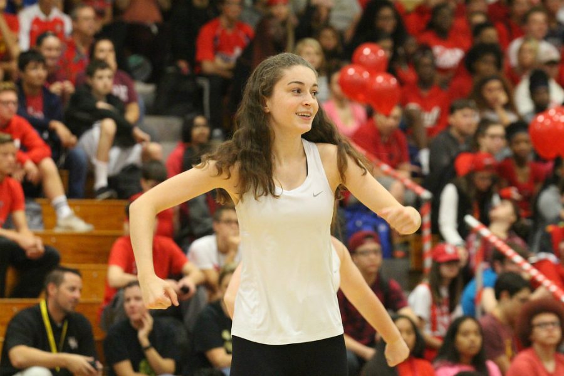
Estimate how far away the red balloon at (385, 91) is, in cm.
1692.2
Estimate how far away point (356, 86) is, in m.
17.109
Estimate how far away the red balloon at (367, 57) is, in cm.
1804.7
